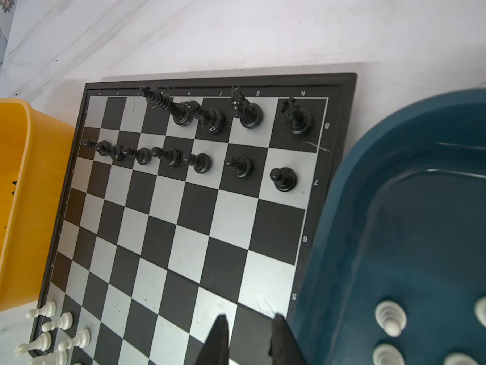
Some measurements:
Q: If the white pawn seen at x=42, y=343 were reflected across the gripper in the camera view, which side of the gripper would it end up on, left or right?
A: Right.
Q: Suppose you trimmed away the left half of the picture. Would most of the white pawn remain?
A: No.
